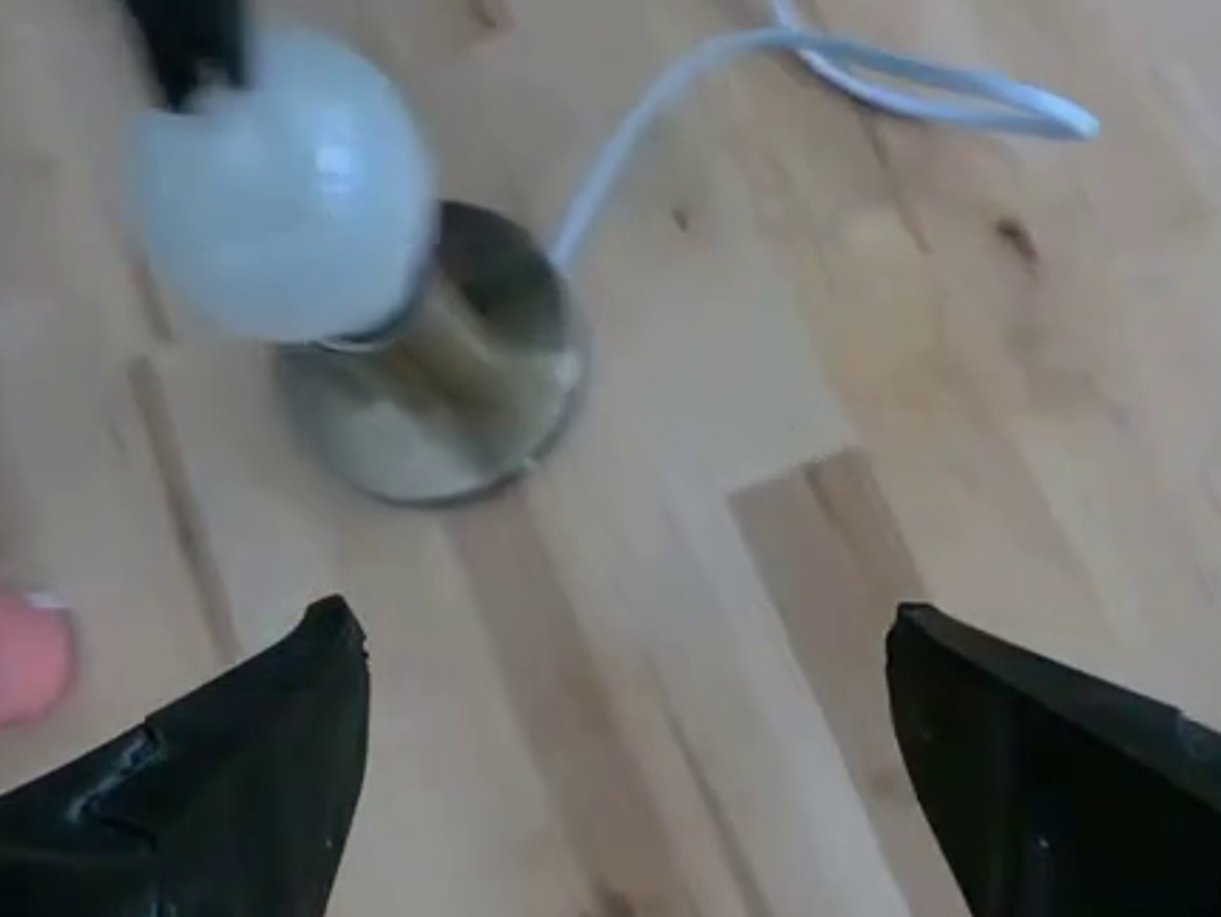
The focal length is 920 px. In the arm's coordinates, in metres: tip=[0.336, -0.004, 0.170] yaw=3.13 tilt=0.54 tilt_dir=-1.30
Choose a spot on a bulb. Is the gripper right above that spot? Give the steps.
Bulb: pixel (282, 180)
Going straight down, the gripper lands at: (680, 635)
Error right in the picture ≈ -0.061 m
Error up in the picture ≈ 0.077 m
Picture right, in the arm's axes = (cos(yaw), sin(yaw)) = (cos(3.13), sin(3.13)) = (-1.000, 0.012)
Picture up, in the arm's axes = (-sin(yaw), cos(yaw)) = (-0.012, -1.000)
Move = error right × picture right + error up × picture up = -0.061 × (-1.000, 0.012) + 0.077 × (-0.012, -1.000) = (0.060, -0.078) m
Target = tip + move = (0.336, -0.004) + (0.060, -0.078) = (0.396, -0.082) m
Length of the move = √(0.060² + (-0.078)²) = 0.098 m
Lined up (within 0.02 m)? 0.098 ≥ 0.02, so no
